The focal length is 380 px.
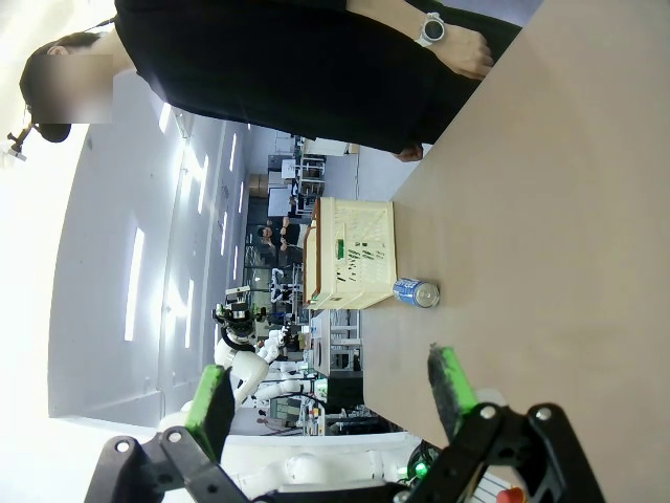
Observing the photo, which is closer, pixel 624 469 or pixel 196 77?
pixel 624 469

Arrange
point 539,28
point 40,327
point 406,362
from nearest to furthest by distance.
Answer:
point 539,28 < point 406,362 < point 40,327

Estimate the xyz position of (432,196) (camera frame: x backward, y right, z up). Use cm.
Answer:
(-70.9, 19.7, 12.9)

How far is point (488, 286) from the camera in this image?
1.618 feet

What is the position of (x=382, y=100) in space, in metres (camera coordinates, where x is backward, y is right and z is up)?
(-0.624, 0.091, 0.286)

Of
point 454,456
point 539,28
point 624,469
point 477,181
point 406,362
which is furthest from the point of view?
point 406,362

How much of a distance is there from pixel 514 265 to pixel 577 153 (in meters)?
0.166

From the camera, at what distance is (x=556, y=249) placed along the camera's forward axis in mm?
351

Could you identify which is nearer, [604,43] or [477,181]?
[604,43]

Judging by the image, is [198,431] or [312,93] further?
[312,93]

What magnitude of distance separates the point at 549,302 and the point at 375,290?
50.2 centimetres

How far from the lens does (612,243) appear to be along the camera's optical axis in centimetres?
26.9

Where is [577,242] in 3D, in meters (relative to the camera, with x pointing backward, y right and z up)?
(-0.319, 0.242, 0.020)

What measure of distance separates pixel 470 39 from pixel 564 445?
62.7 cm

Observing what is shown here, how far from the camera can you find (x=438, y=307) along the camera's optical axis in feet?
2.177

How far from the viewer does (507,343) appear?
0.436 meters

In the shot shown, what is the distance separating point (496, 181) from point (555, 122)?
140 millimetres

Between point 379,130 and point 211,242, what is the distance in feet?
13.859

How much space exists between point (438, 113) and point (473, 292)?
1.133 feet

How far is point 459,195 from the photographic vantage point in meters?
0.592

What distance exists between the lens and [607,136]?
26.6 cm

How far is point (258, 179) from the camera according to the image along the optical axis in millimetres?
4734

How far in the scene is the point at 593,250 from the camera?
296 mm
